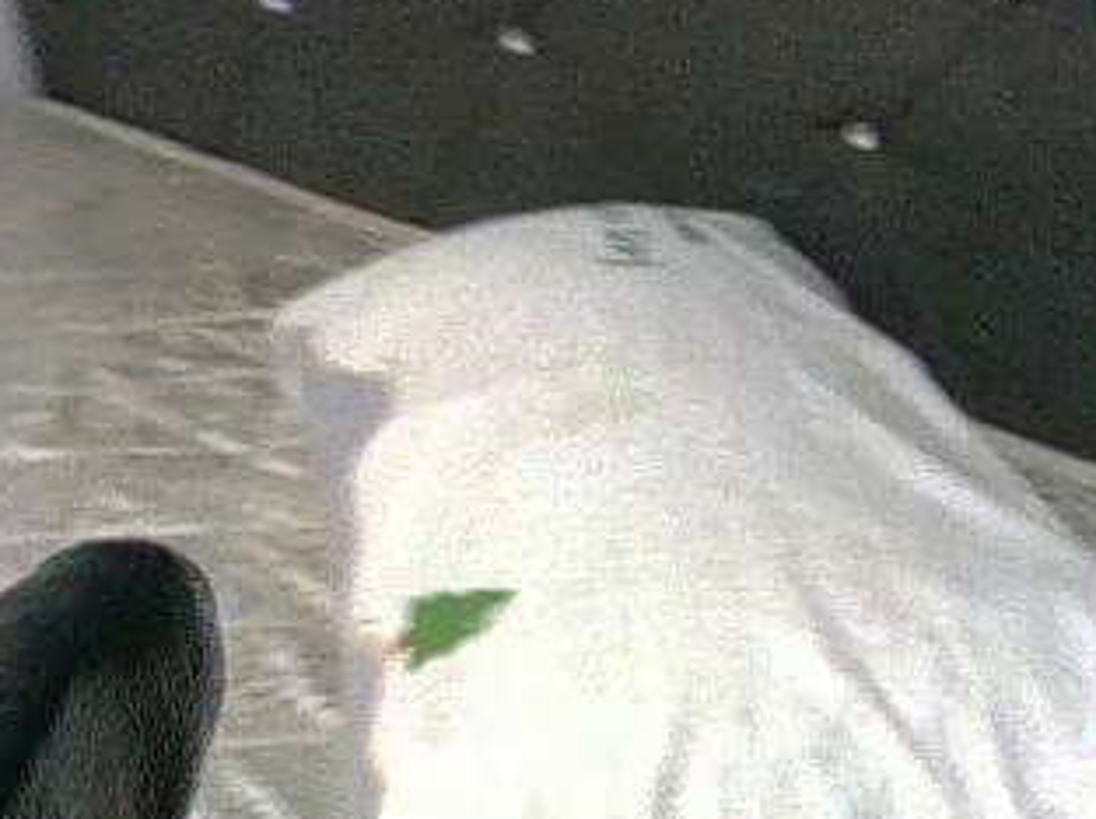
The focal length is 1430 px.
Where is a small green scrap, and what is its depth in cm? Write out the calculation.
Pixel: (456, 621)
Edge pixels: (397, 642), (512, 591)
Size in pixels = √((512 − 397)² + (642 − 591)²) = 126 px
Physical size ≈ 4.9 cm
Depth = focal length × physical size / size in pixels = 1430 × 4.9 / 126 = 55.6 cm
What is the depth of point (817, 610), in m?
0.522
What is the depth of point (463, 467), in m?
0.615
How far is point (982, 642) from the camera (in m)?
0.515
